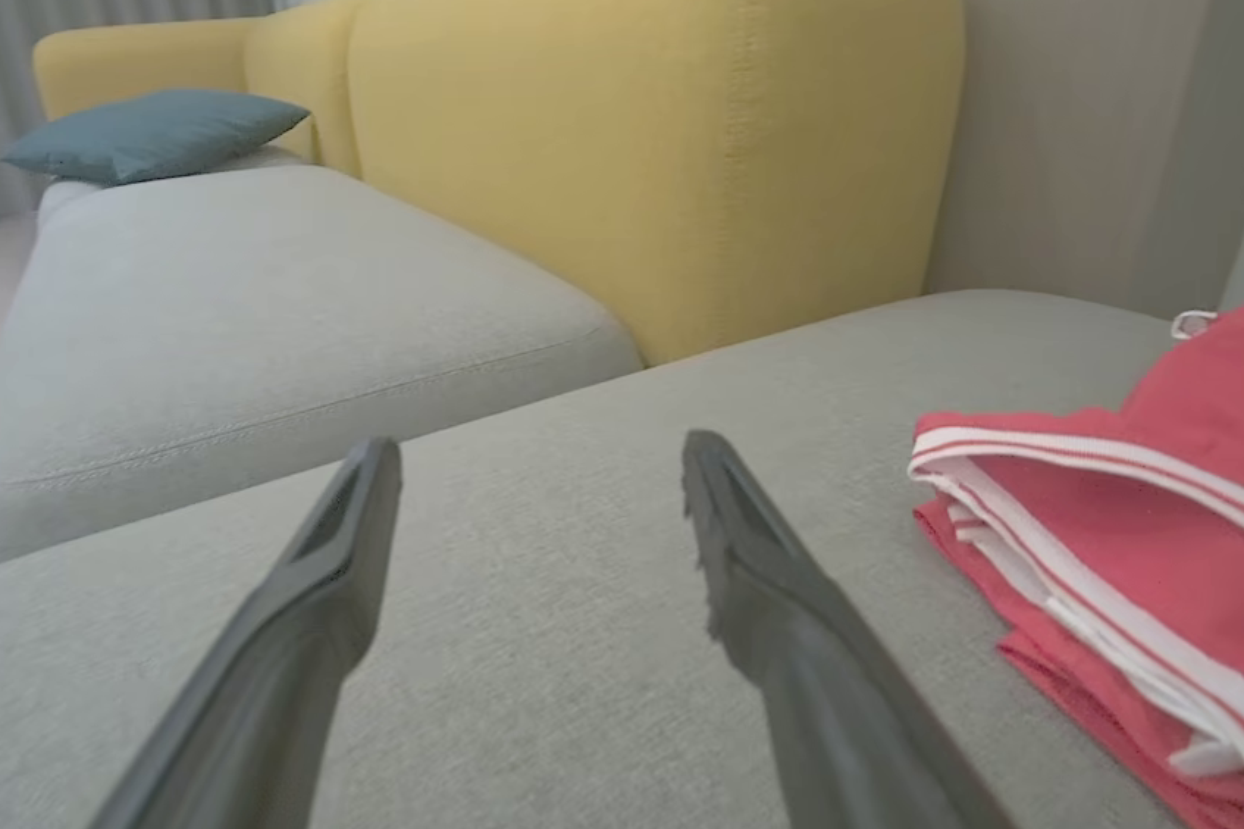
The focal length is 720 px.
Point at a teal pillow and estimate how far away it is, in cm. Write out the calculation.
Location: (166, 133)
Edge pixels: (3, 158), (307, 112)
Apparent size = sqrt((307 - 3)^2 + (158 - 112)^2) = 307 px
True size: about 65.7 cm
Distance from the camera = focal length * true size / apparent size = 720 * 65.7 / 307 = 154.1 cm
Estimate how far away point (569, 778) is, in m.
0.21
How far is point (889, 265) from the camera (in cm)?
71.0
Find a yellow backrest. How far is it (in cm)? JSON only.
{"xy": [657, 96], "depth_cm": 62.8}
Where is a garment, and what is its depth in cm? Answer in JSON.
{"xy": [1212, 537], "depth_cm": 21.6}
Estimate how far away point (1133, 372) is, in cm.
42.2
